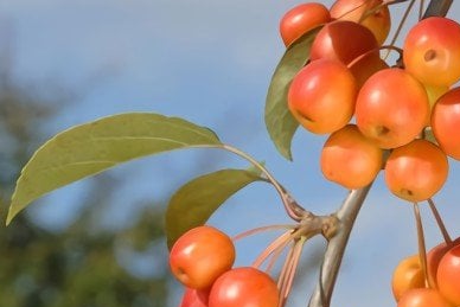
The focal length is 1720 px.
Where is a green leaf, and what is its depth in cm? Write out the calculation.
Pixel: (103, 151)
Opposite edges: (18, 179), (212, 132)
Span in pixels = √((212 - 18)² + (179 - 132)²) = 200 px
Physical span ≈ 4.0 cm
Distance from the camera = focal length · physical span / span in pixels = 1720 · 4.0 / 200 = 34.4 cm
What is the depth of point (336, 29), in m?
0.338
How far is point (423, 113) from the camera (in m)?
0.323
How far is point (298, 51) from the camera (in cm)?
35.6
